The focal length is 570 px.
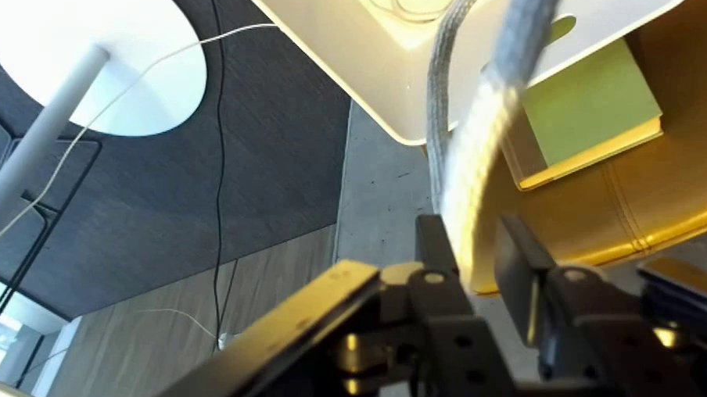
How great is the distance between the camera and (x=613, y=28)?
0.481 metres

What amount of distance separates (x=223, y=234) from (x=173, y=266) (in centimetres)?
31.1

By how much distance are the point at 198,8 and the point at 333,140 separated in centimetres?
52.5

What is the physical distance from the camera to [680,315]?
0.396 ft

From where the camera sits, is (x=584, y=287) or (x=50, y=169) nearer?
(x=584, y=287)

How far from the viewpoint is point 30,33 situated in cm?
153.0

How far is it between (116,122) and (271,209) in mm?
553

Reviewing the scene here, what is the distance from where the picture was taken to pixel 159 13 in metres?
1.464

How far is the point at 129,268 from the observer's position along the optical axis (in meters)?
2.285

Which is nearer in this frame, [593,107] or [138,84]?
[593,107]

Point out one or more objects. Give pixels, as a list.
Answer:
- rope [506,71]

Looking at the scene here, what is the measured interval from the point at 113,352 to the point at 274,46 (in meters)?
1.446

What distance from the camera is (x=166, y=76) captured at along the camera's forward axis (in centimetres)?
160.3

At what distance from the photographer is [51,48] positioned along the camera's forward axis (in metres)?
1.558

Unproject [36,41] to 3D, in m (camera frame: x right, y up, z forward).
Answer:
(-0.837, 0.415, 1.549)

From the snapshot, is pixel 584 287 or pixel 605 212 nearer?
pixel 584 287

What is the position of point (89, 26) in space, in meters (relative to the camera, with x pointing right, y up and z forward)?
(-0.678, 0.445, 1.503)

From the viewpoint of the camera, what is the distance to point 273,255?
6.852 feet
